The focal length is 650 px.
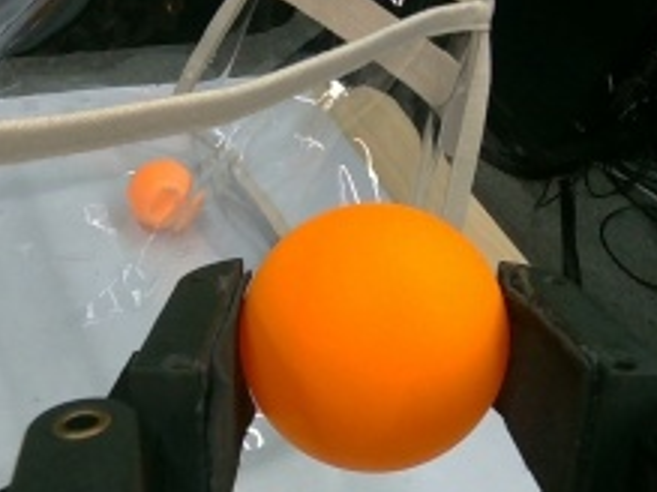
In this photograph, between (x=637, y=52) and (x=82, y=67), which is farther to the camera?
(x=637, y=52)

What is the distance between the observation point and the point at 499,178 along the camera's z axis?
1.645 m

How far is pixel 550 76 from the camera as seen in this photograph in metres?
1.481

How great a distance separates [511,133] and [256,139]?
1.296 m

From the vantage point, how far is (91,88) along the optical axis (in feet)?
1.402

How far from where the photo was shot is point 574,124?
1.616 metres

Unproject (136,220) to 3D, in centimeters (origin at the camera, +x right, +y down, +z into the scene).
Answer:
(-11.6, -1.5, 39.2)

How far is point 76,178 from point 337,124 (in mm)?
200

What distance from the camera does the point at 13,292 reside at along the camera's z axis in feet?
1.106

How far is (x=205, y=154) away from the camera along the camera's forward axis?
1.460 ft

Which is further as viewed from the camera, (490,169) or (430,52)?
(490,169)

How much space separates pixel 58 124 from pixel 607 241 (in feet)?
5.376

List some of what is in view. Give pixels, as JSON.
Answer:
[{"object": "orange ball", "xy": [373, 337]}]

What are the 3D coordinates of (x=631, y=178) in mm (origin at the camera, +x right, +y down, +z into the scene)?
(827, -183, 1802)

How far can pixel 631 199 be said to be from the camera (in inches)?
68.68

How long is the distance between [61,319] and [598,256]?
56.79 inches

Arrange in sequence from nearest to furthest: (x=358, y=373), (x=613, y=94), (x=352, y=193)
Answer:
(x=358, y=373) < (x=352, y=193) < (x=613, y=94)

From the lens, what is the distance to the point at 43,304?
0.338 metres
